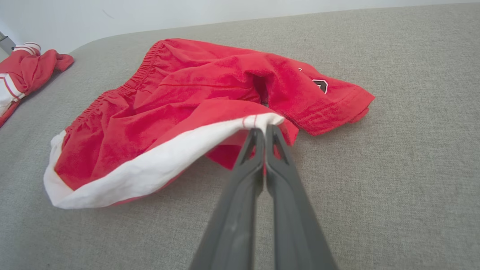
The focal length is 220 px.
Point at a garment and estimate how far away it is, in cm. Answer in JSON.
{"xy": [181, 112], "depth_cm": 21.3}
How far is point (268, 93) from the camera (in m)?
0.195
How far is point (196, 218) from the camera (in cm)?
17.0
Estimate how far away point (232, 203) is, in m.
0.066
